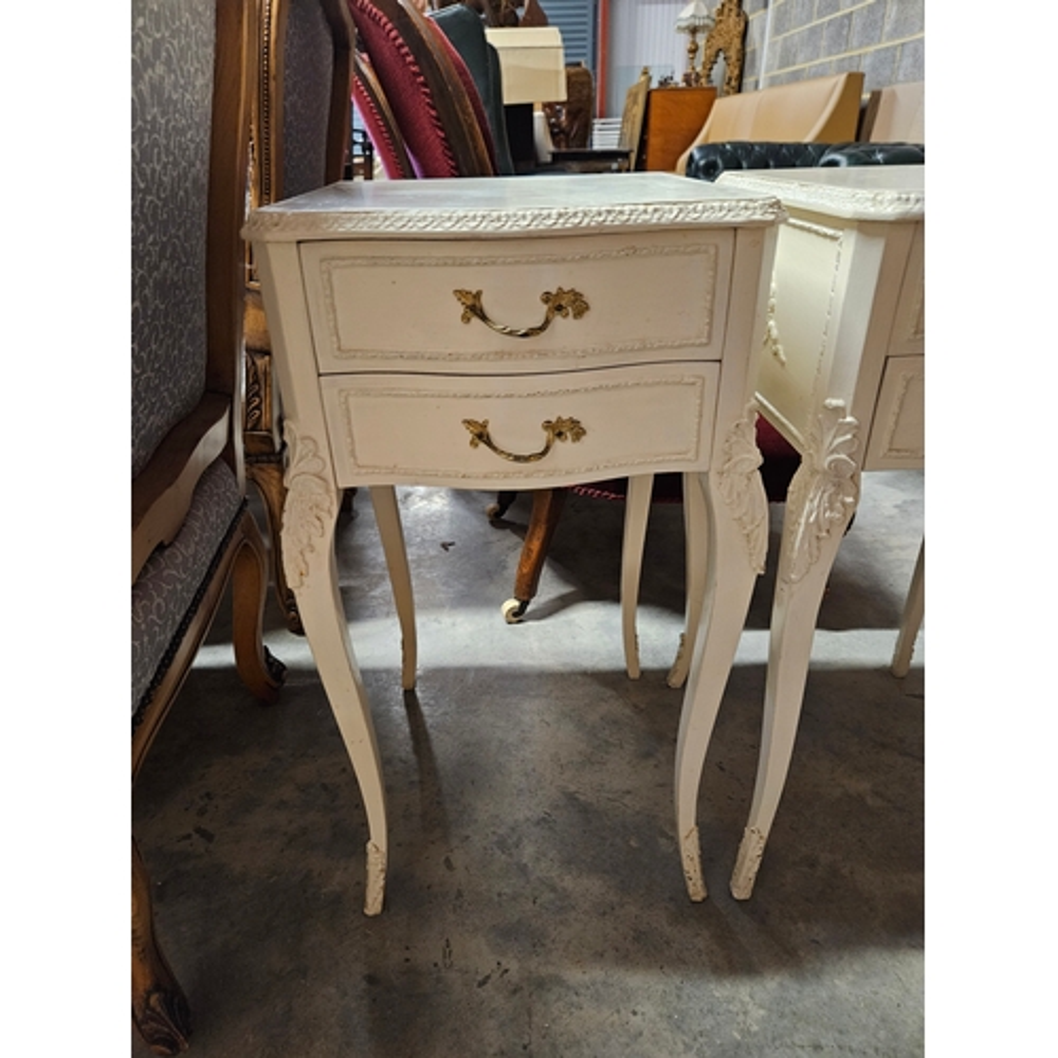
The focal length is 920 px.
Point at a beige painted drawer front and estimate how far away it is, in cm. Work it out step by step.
Position in the image: (513, 295)
Endpoints: (309, 307), (724, 295)
Size in the image = sqrt((724 - 309)^2 + (307 - 295)^2) = 415 px
Physical size ≈ 31.9 cm
Depth = focal length * physical size / size in the image = 920 * 31.9 / 415 = 70.7 cm
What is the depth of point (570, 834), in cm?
105.6
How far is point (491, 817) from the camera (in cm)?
108.3
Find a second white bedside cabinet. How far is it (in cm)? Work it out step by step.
Position in the image: (832, 407)
Endpoints: (743, 896), (864, 172)
Size in the image = sqrt((864 - 743)^2 + (896 - 172)^2) = 734 px
Physical size ≈ 62.7 cm
Depth = focal length * physical size / size in the image = 920 * 62.7 / 734 = 78.6 cm
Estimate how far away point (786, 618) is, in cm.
84.1
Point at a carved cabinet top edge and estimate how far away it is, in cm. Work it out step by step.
Position in the image: (511, 208)
Endpoints: (248, 221), (777, 199)
Size in the image = sqrt((777 - 248)^2 + (221 - 199)^2) = 529 px
Physical size ≈ 39.6 cm
Depth = focal length * physical size / size in the image = 920 * 39.6 / 529 = 68.9 cm
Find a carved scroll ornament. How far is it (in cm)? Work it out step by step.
Position in the image: (822, 489)
Endpoints: (794, 582), (843, 400)
Size in the image = sqrt((843 - 794)^2 + (582 - 400)^2) = 188 px
Physical size ≈ 16.3 cm
Depth = focal length * physical size / size in the image = 920 * 16.3 / 188 = 79.8 cm
